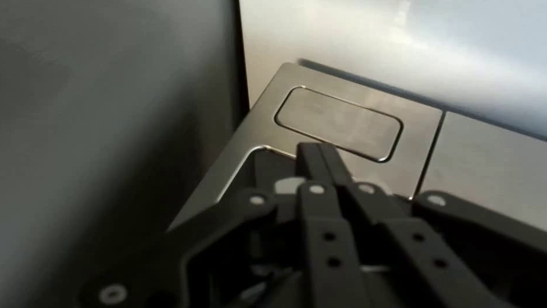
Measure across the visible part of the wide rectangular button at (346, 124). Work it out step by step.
True span: about 6.4 cm
Opposite edges: (284, 101), (395, 143)
Apparent span = sqrt((395 - 284)^2 + (143 - 101)^2) = 119 px
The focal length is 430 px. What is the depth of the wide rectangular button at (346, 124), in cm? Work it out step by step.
Depth = focal length * true span / apparent span = 430 * 6.4 / 119 = 23.1 cm
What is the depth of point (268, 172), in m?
0.219
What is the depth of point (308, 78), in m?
0.253
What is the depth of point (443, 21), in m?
0.209
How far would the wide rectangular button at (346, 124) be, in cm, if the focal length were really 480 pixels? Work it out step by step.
Depth = focal length * true span / apparent span = 480 * 6.4 / 119 = 25.8 cm
